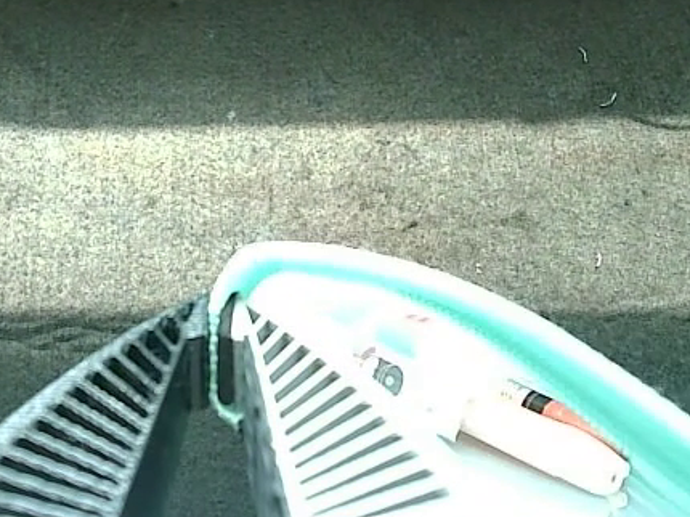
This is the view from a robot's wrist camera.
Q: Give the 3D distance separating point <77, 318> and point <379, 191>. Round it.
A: 5in
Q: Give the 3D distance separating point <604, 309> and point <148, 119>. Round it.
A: 8in
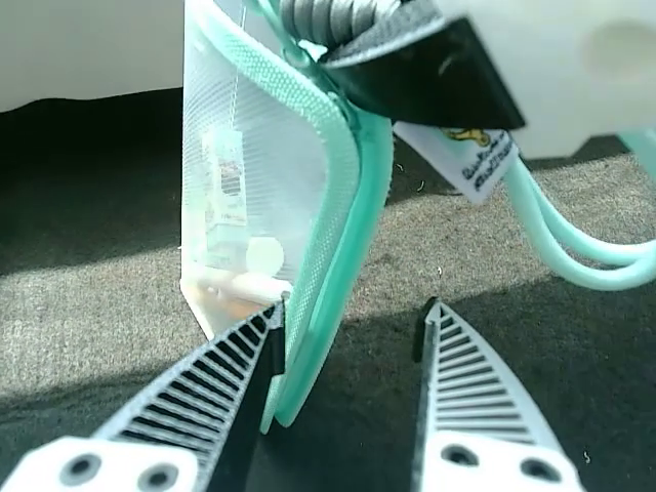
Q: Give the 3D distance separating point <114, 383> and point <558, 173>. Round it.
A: 15in
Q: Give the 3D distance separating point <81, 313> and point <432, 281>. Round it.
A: 10in
